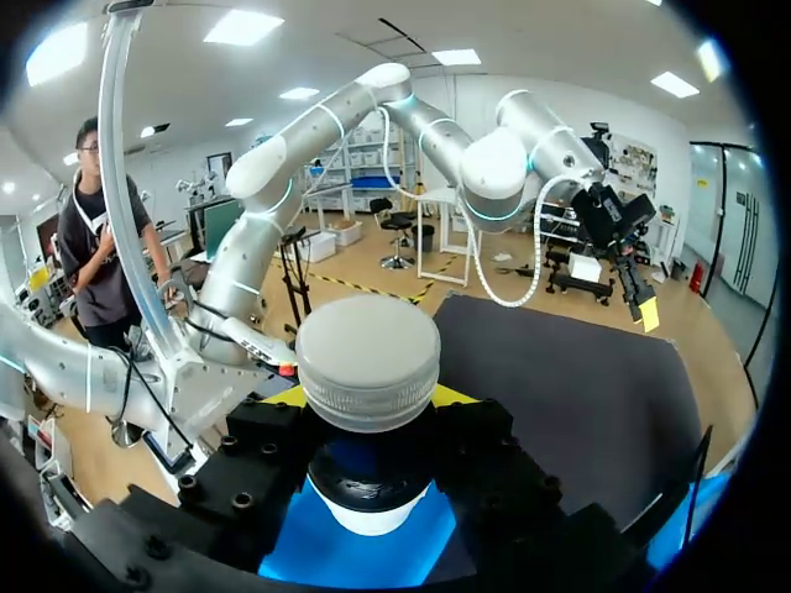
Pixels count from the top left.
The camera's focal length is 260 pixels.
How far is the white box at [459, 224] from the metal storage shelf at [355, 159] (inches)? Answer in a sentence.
Between the white box at [459, 224] and the metal storage shelf at [355, 159], the distance is 86.4 inches.

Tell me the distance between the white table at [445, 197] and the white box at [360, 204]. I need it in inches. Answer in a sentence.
Measured point to point, the white table at [445, 197] and the white box at [360, 204] are 98.5 inches apart.

